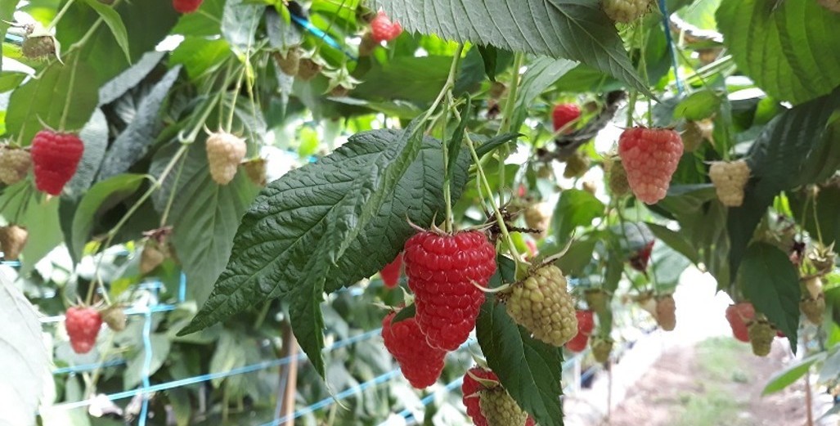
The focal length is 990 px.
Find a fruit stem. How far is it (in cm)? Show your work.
Location: (496, 207)
Edge pixels: (465, 132), (521, 277)
Size in pixels = sqrt((521 - 465)^2 + (277 - 132)^2) = 155 px
Actual size ≈ 4.1 cm
Distance from the camera = focal length * actual size / size in pixels = 990 * 4.1 / 155 = 26.2 cm
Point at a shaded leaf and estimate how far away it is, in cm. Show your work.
Location: (773, 287)
Edge pixels: (755, 243), (796, 352)
Size in pixels = sqrt((796 - 755)^2 + (352 - 243)^2) = 116 px
Actual size ≈ 5.0 cm
Distance from the camera = focal length * actual size / size in pixels = 990 * 5.0 / 116 = 42.7 cm
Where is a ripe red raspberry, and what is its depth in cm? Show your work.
Location: (448, 282)
Edge pixels: (443, 348), (453, 235)
Size in pixels = sqrt((453 - 443)^2 + (348 - 235)^2) = 113 px
Actual size ≈ 3.0 cm
Distance from the camera = focal length * actual size / size in pixels = 990 * 3.0 / 113 = 26.3 cm
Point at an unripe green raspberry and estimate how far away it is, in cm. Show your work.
Location: (545, 306)
Edge pixels: (529, 275), (562, 344)
Size in pixels = sqrt((562 - 529)^2 + (344 - 275)^2) = 76 px
Actual size ≈ 2.0 cm
Distance from the camera = focal length * actual size / size in pixels = 990 * 2.0 / 76 = 26.1 cm
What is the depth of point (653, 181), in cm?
33.0
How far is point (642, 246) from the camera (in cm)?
56.1
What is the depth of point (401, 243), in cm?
26.3
